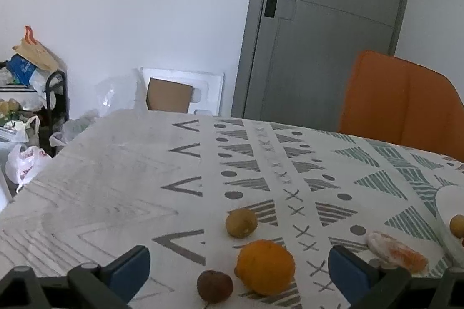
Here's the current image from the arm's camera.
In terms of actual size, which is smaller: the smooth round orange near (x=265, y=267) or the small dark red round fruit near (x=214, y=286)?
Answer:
small dark red round fruit
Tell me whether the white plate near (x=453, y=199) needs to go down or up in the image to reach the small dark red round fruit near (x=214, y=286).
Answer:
down
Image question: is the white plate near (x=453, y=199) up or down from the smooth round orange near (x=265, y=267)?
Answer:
up
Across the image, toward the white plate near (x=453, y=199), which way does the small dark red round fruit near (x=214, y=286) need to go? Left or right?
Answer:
right
